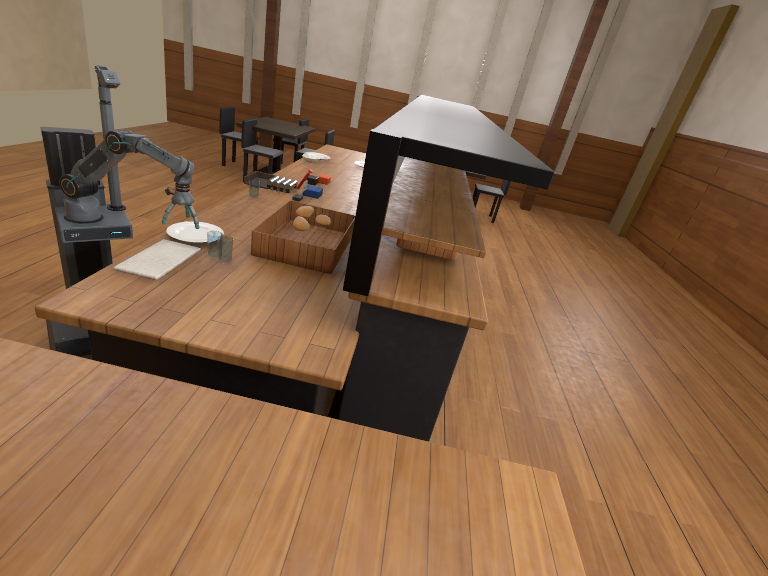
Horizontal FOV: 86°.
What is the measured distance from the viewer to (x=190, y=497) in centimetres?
93.0

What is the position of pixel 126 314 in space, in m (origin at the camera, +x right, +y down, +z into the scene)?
(-0.956, 0.098, 1.539)

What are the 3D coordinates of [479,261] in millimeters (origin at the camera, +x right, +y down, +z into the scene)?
(1177, -327, 5111)

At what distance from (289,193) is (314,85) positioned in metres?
5.776

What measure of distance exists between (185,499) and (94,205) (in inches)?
70.27

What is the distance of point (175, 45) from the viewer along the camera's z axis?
26.138 feet

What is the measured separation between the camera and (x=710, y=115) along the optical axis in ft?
19.859

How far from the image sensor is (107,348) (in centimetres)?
165.6

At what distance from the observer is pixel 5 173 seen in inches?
181.54

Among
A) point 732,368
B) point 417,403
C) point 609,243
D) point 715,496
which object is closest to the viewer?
point 417,403

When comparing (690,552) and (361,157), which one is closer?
(690,552)

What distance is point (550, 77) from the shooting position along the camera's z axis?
7.439 metres

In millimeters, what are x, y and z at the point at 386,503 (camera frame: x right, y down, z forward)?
(6, 526, 1012)

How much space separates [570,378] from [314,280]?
231.6cm

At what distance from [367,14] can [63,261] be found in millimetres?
6983

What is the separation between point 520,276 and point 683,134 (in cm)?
421.8

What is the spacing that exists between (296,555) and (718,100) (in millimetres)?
7834

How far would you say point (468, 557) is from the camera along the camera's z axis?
36.82 inches

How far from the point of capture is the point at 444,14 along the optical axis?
721.6 centimetres

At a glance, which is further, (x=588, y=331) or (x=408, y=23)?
(x=408, y=23)

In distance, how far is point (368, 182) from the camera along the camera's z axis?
137.2cm

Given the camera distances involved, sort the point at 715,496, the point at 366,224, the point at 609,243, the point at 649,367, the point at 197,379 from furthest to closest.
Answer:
the point at 609,243 → the point at 649,367 → the point at 715,496 → the point at 197,379 → the point at 366,224

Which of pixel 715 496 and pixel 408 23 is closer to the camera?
pixel 715 496
